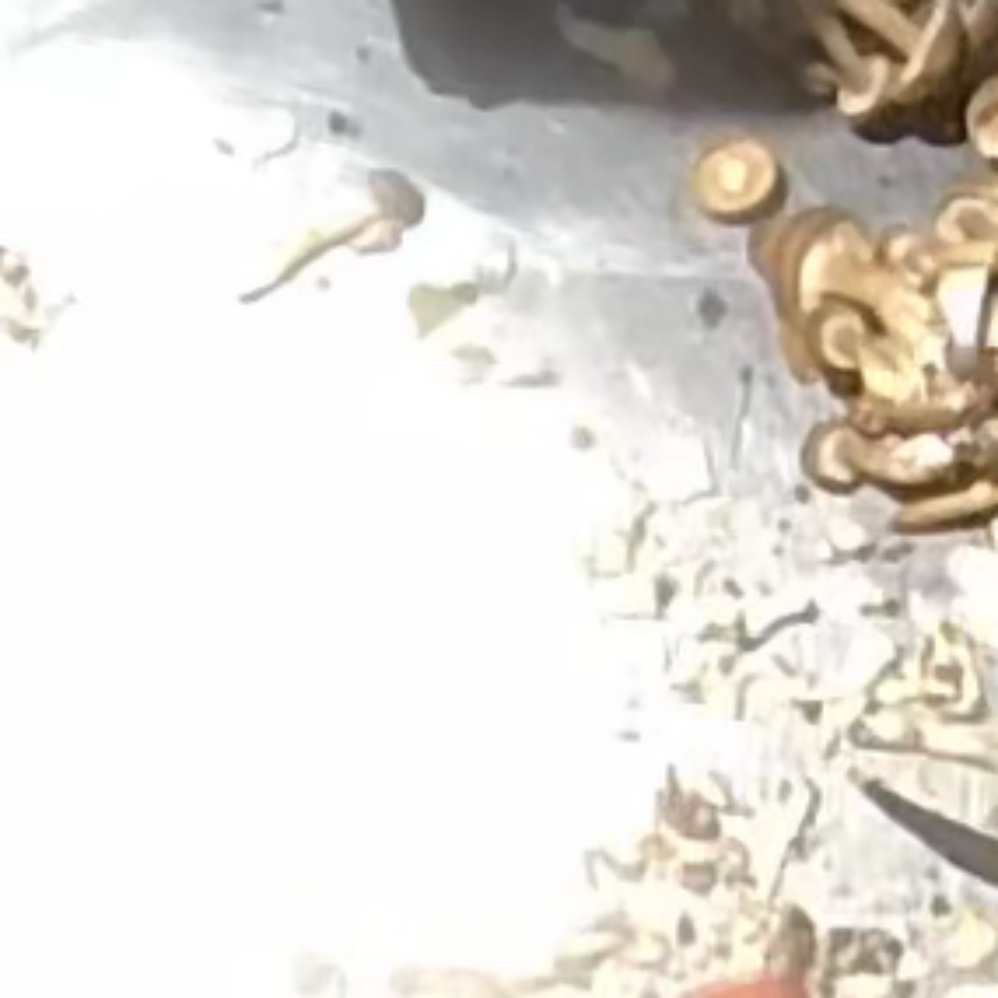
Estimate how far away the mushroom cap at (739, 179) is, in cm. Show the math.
Endpoints: (690, 181), (787, 181)
True size ≈ 3.0 cm
Size in the image = 787 - 690 = 97 px
Focal length ≈ 2100 px
Depth = focal length * true size / size in the image = 2100 * 3.0 / 97 = 64.9 cm
